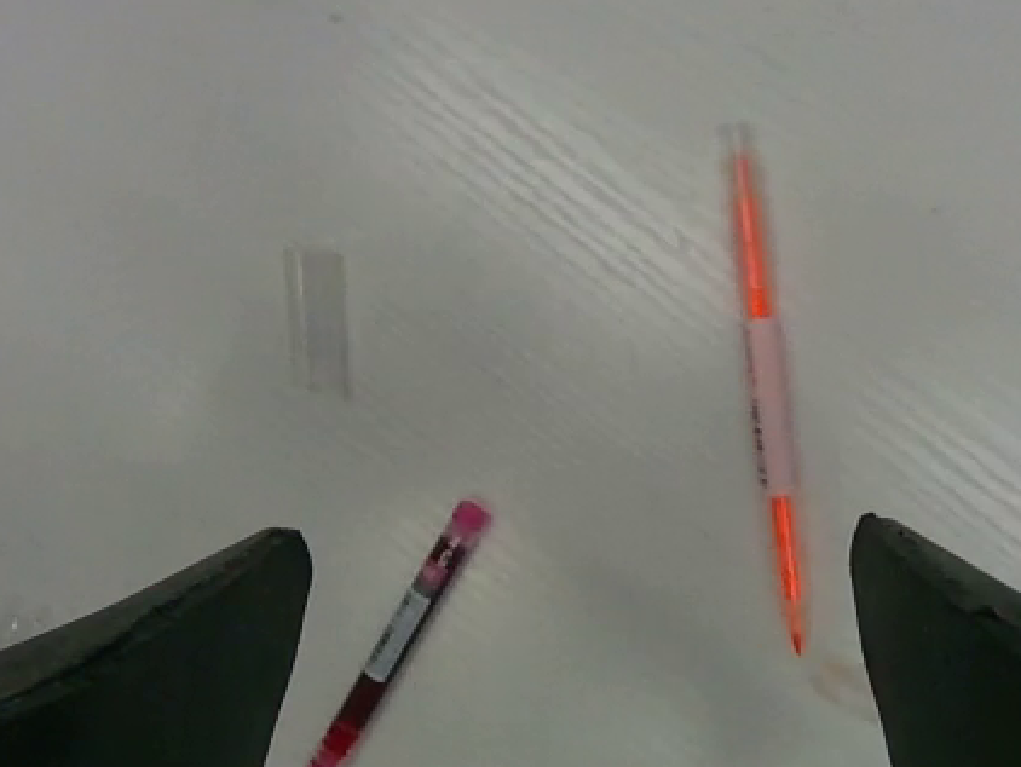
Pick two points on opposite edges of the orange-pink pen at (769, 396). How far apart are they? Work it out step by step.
Actual size ≈ 14.6 cm
Edges: (741, 127), (797, 654)
Apparent size = √((797 − 741)² + (654 − 127)²) = 530 px
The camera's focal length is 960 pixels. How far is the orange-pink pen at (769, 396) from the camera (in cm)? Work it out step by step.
Depth = focal length × actual size / apparent size = 960 × 14.6 / 530 = 26.4 cm
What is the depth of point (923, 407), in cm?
25.7
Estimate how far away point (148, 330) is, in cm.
29.4
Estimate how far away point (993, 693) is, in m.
0.094
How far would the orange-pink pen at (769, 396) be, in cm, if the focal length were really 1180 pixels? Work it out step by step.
Depth = focal length × actual size / apparent size = 1180 × 14.6 / 530 = 32.5 cm
